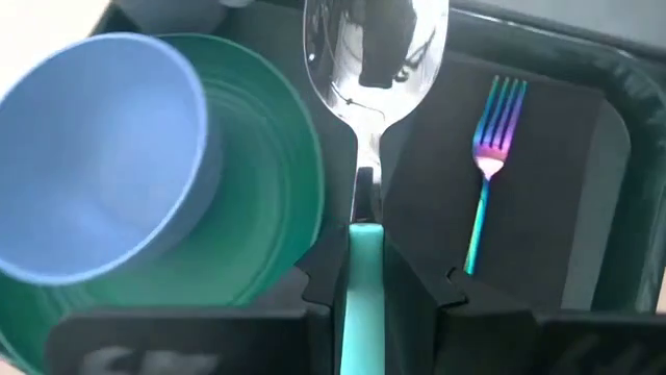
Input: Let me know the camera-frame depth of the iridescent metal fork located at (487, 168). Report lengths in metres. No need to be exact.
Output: 0.23m
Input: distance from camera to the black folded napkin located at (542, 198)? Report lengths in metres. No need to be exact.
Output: 0.23m
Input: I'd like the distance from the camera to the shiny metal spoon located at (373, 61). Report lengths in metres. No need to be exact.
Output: 0.11m
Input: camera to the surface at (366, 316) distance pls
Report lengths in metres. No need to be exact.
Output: 0.10m
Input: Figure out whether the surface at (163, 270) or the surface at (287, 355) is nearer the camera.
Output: the surface at (287, 355)
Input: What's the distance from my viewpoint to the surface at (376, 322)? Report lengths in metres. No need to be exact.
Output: 0.10m
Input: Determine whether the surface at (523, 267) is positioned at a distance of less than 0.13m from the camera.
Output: no
